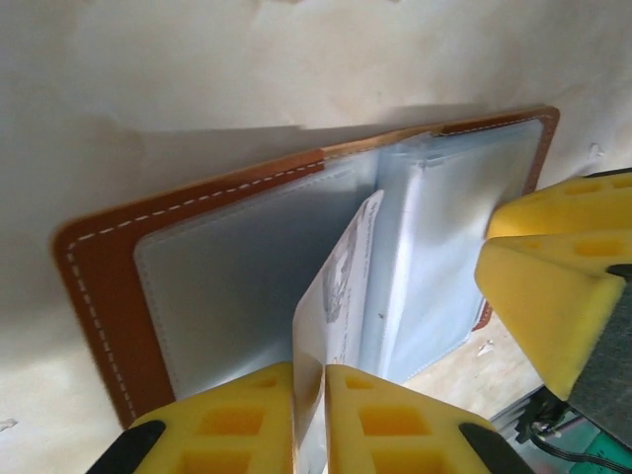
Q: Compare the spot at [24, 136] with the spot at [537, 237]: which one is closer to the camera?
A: The spot at [24, 136].
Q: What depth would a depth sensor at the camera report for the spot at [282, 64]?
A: 8.2 centimeters.
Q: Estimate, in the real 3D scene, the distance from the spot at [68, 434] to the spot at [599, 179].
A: 17.9 centimeters.
